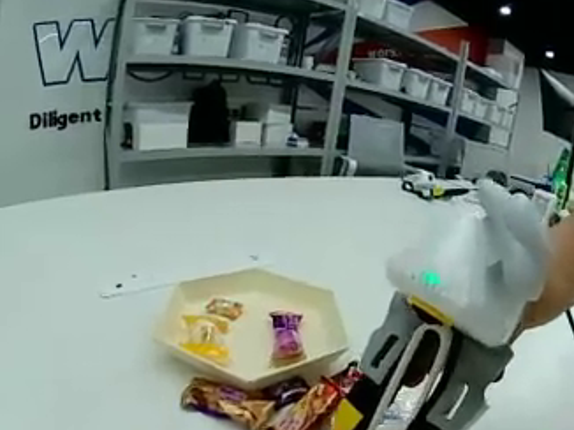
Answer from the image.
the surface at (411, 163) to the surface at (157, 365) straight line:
3.784 meters
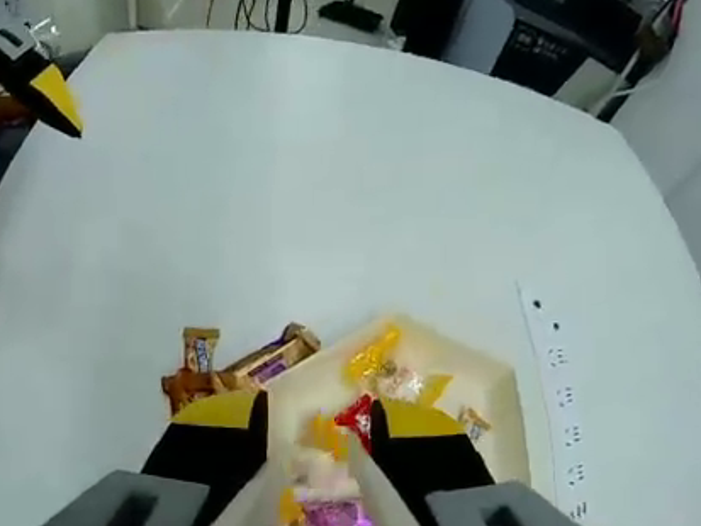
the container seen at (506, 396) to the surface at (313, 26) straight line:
2.624 meters
